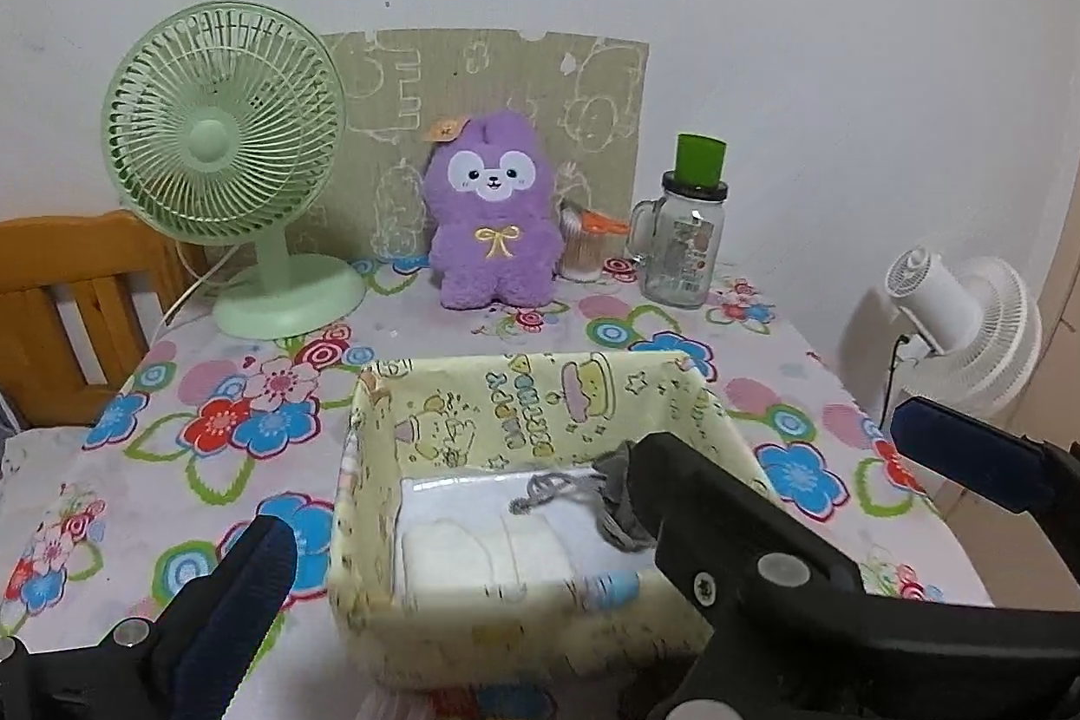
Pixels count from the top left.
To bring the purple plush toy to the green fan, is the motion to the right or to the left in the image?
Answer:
left
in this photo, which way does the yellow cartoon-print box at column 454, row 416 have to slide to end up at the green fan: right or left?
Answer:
left
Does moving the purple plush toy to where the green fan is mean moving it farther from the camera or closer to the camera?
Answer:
closer
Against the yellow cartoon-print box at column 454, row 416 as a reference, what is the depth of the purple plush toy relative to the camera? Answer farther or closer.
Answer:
farther
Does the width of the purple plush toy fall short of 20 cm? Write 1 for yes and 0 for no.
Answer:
1
